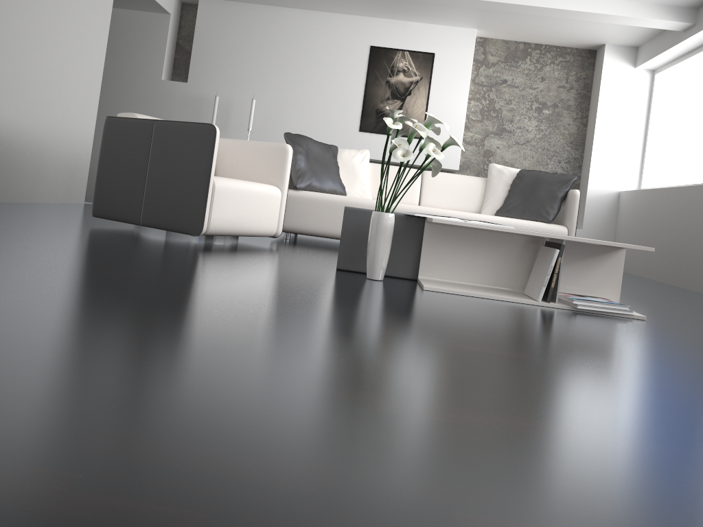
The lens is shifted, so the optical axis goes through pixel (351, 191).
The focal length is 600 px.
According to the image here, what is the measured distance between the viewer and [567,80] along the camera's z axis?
7.11 meters

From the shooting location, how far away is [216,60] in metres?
7.08

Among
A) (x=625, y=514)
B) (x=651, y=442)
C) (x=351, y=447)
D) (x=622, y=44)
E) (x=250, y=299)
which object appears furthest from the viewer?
(x=622, y=44)

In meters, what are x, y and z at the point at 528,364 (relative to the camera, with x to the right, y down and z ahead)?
(0.43, 0.42, 1.48)

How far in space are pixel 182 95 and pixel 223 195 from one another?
13.6 feet

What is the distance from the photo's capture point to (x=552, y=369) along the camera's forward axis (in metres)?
1.45

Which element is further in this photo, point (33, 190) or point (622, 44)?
point (622, 44)

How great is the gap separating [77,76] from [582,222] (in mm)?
5383

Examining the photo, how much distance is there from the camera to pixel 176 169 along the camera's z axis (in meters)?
3.33

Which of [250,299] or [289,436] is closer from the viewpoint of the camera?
[289,436]

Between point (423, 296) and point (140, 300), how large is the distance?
1198mm

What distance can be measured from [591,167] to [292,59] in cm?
361

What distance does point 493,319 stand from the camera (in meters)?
2.09

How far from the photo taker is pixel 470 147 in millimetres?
7150

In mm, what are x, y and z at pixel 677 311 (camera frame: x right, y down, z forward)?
(1707, 630, 3167)

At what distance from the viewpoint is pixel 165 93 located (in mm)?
7099

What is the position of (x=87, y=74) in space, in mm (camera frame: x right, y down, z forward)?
(-2371, -1047, 5429)

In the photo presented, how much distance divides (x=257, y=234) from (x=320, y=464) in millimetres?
2954

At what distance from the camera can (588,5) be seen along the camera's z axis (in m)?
5.53

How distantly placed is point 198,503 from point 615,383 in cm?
110

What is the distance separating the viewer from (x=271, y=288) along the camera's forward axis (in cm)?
211

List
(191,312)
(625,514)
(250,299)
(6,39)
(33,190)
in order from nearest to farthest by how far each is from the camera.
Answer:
(625,514)
(191,312)
(250,299)
(6,39)
(33,190)
